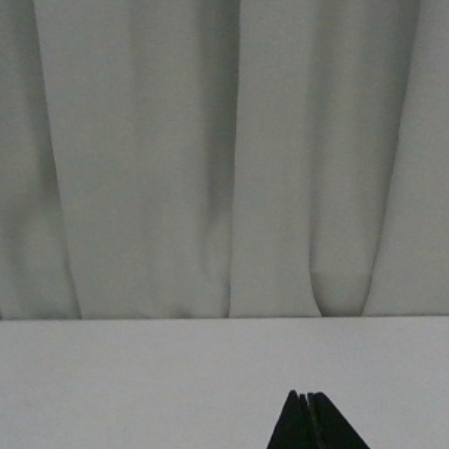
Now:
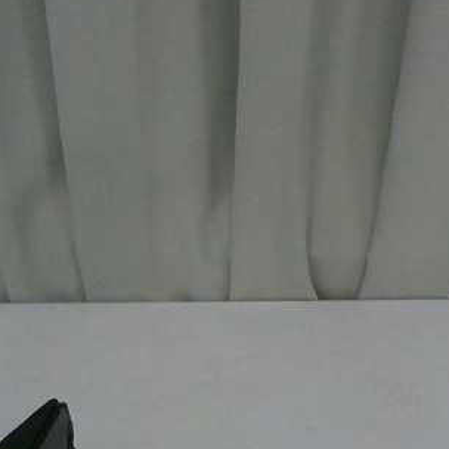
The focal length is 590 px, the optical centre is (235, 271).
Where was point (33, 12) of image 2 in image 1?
[22, 20]
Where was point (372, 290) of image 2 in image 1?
[378, 306]
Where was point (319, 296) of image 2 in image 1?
[323, 313]
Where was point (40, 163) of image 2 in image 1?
[31, 176]
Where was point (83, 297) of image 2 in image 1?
[78, 314]
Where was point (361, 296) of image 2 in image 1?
[365, 312]
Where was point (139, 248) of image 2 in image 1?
[135, 264]
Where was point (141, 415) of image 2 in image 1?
[136, 442]
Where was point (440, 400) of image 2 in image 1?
out of view
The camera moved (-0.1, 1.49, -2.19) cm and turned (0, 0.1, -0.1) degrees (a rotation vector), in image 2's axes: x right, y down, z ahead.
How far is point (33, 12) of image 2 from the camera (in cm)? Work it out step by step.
Match in image 1: (22, 20)
Lens distortion: small
Corrected for the turn = (22, 20) rotated by (0, -0.1, 0.1) degrees = (21, 19)
Shift in x = 21 - 33 = -12 px
Pixels from centre = 21 - 235 = -214 px
Depth = (focal length × move right - pixels from centre × move ahead) / shift = (590 × (-0.1) - (-214) × (-2.19)) / (-12) = (-59 - 468.66) / (-12) = -527.66 / (-12) = 44.0 cm
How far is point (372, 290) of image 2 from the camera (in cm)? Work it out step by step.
Match in image 1: (378, 306)
Lens distortion: small
Corrected for the turn = (378, 306) rotated by (0, -0.1, 0.1) degrees = (377, 306)
Shift in y = 306 - 290 = 16 px
Pixels from centre = 306 - 271 = 35 px
Depth = (focal length × move down - pixels from centre × move ahead) / shift = (590 × 1.49 - 35 × (-2.19)) / 16 = (879.1 - (-76.65)) / 16 = 955.75 / 16 = 59.7 cm
